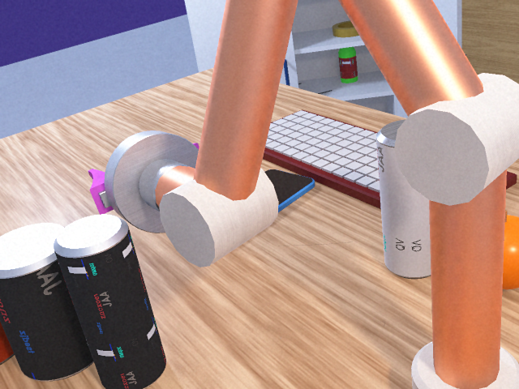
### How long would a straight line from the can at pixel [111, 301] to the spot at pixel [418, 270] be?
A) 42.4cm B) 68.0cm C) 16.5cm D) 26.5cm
D)

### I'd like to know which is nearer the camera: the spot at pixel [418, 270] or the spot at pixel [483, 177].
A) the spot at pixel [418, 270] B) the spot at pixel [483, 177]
B)

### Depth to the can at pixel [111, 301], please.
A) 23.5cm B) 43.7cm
B)

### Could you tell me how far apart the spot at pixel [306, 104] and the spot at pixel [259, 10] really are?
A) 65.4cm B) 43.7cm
A)

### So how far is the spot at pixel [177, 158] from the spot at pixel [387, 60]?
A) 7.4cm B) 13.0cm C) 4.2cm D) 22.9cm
D)

